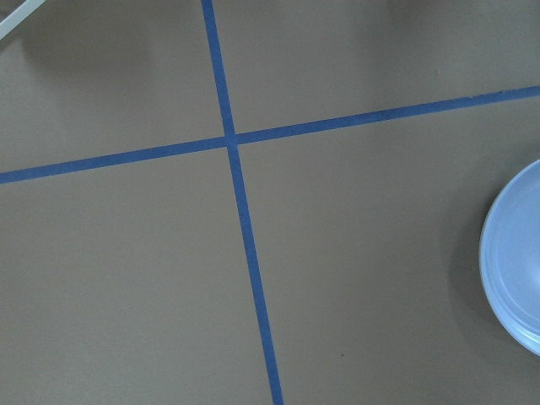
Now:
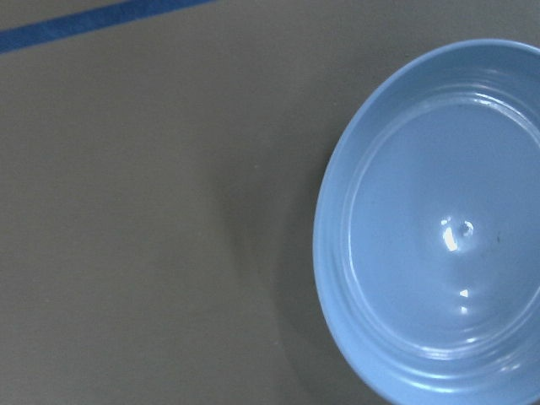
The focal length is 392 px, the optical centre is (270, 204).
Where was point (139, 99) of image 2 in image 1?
[429, 153]
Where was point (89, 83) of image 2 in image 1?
[406, 143]
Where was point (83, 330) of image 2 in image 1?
[382, 266]
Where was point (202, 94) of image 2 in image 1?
[461, 154]
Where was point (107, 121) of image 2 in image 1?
[411, 163]
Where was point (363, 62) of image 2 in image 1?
out of view
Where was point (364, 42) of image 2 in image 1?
out of view
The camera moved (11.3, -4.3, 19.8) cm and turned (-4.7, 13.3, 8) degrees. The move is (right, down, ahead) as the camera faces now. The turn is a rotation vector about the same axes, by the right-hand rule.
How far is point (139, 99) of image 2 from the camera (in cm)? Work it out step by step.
Match in image 1: (429, 153)
Lens distortion: small
Without the rotation = (429, 153) rotated by (4.7, -13.3, -8) degrees = (322, 109)
Disparity in x = 322 - 139 = 183 px
Pixels from centre = 322 - 270 = 52 px
Depth = (focal length × move right - pixels from centre × move ahead) / disparity = (392 × 11.3 - 52 × 19.8) / 183 = (4429.6 - 1029.6) / 183 = 3400 / 183 = 18.6 cm
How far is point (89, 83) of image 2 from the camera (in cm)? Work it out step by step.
Match in image 1: (406, 143)
Lens distortion: small
Without the rotation = (406, 143) rotated by (4.7, -13.3, -8) degrees = (300, 102)
Disparity in x = 300 - 89 = 211 px
Pixels from centre = 300 - 270 = 30 px
Depth = (focal length × move right - pixels from centre × move ahead) / disparity = (392 × 11.3 - 30 × 19.8) / 211 = (4429.6 - 594) / 211 = 3835.6 / 211 = 18.2 cm
